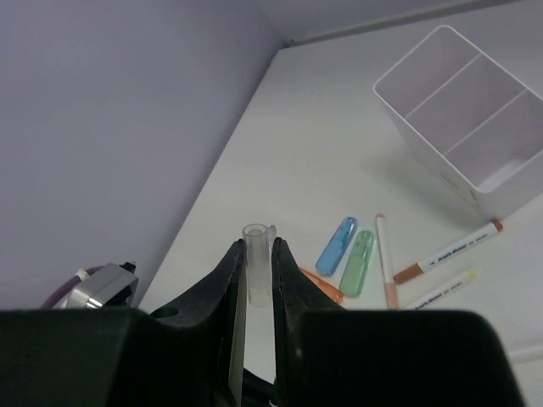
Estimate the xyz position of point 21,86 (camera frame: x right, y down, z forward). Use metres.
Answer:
(-0.385, -0.183, 0.508)

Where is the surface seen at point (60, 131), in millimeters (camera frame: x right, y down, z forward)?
(-354, -124, 553)

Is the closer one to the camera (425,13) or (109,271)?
(109,271)

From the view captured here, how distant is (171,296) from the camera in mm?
622

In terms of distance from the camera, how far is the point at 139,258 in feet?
2.260

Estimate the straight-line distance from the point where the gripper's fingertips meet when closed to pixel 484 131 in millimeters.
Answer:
281

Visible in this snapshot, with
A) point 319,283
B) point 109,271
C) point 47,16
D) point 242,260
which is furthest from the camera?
point 47,16

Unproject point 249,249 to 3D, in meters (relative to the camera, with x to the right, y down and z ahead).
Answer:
(-0.010, 0.019, 0.144)

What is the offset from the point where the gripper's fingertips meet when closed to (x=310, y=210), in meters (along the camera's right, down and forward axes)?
(0.063, -0.012, 0.365)

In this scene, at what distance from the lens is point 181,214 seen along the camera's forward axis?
736mm

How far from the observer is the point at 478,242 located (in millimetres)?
350

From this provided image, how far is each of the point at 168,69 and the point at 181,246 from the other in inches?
13.82

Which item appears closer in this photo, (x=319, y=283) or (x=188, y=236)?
(x=319, y=283)

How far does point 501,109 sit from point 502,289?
17.1cm

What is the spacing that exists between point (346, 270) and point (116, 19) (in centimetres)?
56.7

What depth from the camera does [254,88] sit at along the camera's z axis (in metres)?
0.801

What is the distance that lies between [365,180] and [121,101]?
17.93 inches

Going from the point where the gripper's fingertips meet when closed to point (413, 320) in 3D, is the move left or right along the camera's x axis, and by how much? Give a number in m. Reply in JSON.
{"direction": "right", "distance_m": 0.019}

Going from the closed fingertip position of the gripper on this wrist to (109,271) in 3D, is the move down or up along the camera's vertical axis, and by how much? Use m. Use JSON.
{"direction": "down", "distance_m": 0.026}

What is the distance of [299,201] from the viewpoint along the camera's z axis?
536 mm

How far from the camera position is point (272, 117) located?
0.689 m

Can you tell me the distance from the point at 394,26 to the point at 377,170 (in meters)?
0.302

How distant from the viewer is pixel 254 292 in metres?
0.156

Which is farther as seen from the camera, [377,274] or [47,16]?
[47,16]

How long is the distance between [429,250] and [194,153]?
0.520 m

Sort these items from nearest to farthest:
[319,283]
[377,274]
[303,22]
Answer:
[377,274], [319,283], [303,22]

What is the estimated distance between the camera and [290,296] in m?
0.087
